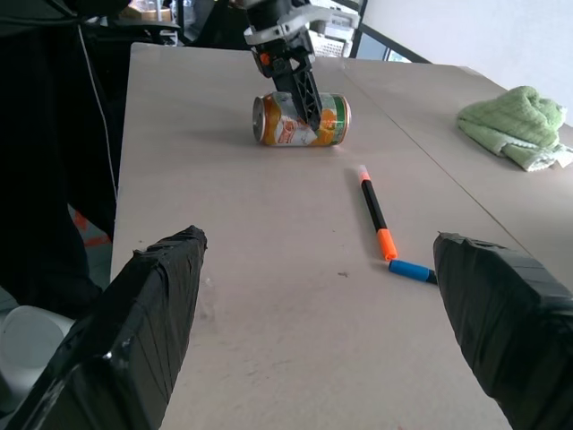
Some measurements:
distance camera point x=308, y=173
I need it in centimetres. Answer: 38.3 cm
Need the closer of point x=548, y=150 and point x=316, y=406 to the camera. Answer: Point x=316, y=406
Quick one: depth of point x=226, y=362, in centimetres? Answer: 21.5 cm
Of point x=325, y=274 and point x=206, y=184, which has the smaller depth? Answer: Point x=325, y=274
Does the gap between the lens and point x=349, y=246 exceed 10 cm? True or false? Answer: True
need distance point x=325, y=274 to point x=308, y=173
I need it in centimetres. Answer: 14.0 cm
